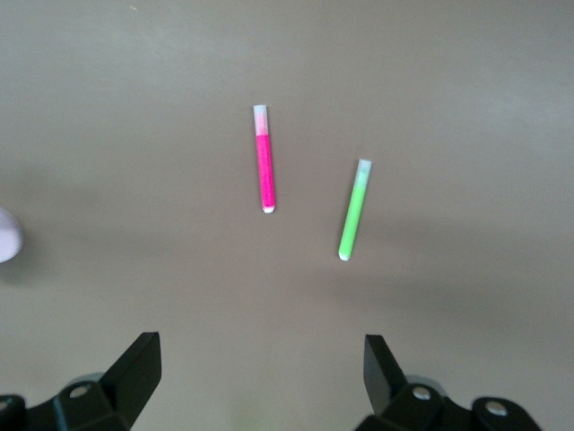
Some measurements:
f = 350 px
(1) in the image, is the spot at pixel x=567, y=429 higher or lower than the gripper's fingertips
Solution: lower
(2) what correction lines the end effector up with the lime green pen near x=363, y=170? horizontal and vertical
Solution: right by 0.105 m, up by 0.086 m
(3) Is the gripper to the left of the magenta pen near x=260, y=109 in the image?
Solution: nope
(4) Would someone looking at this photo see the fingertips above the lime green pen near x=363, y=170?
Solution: nope
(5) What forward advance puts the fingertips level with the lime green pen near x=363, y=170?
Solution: 0.275 m
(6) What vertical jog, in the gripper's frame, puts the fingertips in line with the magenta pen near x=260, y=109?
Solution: up by 0.157 m
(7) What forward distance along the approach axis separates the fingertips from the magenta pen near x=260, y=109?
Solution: 0.272 m
